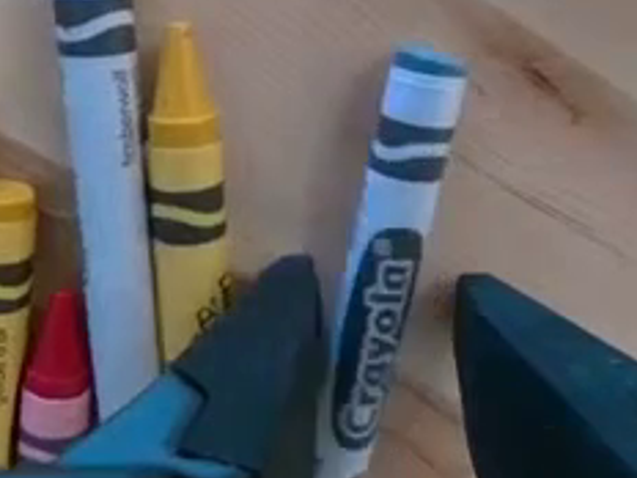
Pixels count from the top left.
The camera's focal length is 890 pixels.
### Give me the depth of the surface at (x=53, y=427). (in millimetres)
approx. 103 millimetres

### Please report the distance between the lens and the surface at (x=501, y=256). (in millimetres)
approx. 100 millimetres

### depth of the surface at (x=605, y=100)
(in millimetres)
approx. 93 millimetres

